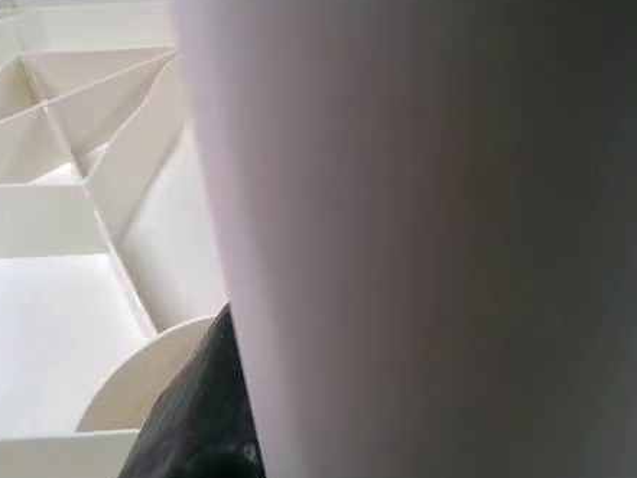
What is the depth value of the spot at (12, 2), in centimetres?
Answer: 47.7 centimetres.
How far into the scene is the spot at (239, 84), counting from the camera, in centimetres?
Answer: Roughly 4.9 centimetres.
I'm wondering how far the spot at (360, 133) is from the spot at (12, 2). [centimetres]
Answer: 52.6 centimetres or so.
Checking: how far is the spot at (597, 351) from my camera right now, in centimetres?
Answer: The spot at (597, 351) sits about 5.3 centimetres away.
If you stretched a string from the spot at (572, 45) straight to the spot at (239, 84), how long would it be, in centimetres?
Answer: Around 2.6 centimetres.
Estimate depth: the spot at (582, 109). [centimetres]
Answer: Maybe 4.2 centimetres.
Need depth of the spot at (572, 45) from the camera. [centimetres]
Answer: It's roughly 4.0 centimetres from the lens.
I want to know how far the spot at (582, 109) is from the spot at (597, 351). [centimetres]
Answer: It's about 2.4 centimetres.
